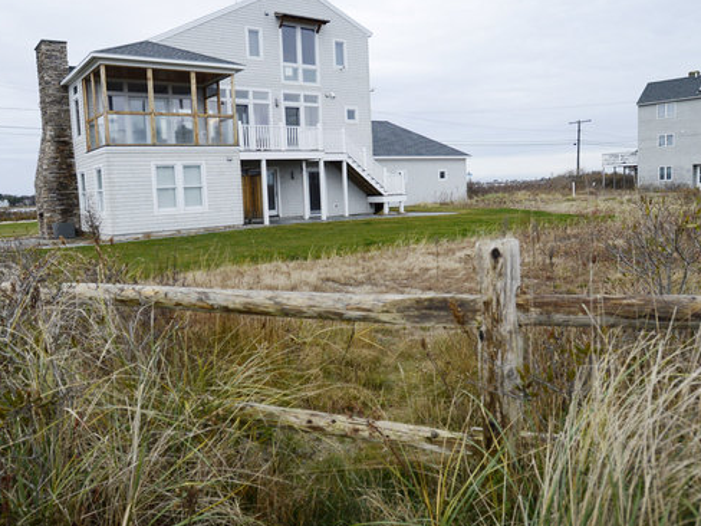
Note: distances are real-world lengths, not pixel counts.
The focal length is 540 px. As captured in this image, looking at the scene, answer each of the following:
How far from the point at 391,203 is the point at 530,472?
22786 mm

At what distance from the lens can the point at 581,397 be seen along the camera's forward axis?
2416mm

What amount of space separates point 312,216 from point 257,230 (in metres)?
6.11

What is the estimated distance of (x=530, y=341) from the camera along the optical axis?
9.77 ft

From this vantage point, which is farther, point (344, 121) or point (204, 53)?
point (344, 121)

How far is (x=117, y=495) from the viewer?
2.14m

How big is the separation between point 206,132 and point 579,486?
61.8 ft

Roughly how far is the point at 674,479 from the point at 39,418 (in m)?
2.40

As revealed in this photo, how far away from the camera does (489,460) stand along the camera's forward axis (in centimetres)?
247

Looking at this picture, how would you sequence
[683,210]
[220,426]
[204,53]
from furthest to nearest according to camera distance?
[204,53] → [683,210] → [220,426]

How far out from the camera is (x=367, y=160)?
79.4 ft

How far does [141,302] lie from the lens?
3.26m

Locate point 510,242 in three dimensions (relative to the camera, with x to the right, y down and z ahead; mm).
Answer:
(735, -100, 2577)

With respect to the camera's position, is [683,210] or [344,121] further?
[344,121]

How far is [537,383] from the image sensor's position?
2655 millimetres

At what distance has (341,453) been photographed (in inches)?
127

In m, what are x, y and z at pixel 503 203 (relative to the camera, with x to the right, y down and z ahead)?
(7.68, -3.06, 28.12)

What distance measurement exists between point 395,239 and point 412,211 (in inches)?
496

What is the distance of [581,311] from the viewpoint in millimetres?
2511

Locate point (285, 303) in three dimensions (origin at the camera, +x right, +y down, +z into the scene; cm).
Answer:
(-36, 22, 296)

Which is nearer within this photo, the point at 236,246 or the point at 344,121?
the point at 236,246

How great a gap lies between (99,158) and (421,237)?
11189mm

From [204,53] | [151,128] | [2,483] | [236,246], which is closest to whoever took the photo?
[2,483]
